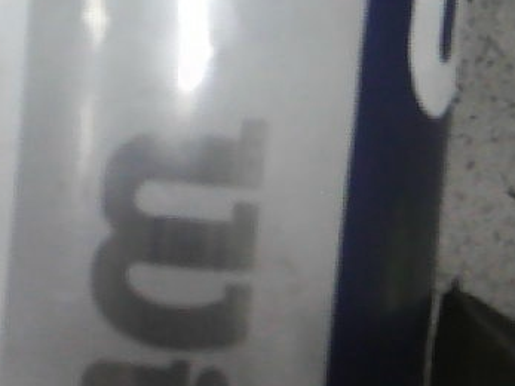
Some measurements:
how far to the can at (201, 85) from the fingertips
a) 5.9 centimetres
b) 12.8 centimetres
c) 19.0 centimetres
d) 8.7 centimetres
a)
